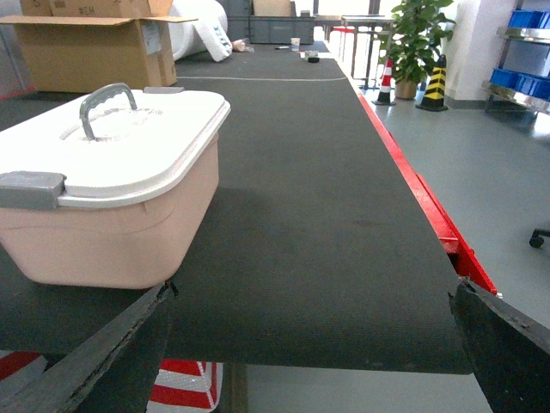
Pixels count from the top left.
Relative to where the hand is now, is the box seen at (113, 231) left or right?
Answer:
For the box seen at (113, 231), it's left.
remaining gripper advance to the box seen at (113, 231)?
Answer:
Roughly 204 millimetres ahead of the tips.
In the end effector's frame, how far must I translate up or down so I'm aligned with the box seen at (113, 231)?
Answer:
The gripper should go 115 millimetres down.
